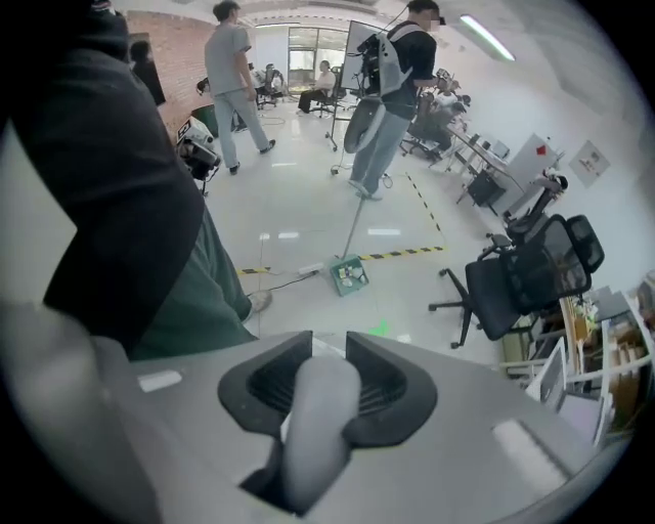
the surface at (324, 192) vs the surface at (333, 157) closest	The surface at (324, 192)
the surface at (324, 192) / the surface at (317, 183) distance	0.18 m
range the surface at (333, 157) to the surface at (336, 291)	1.86 m
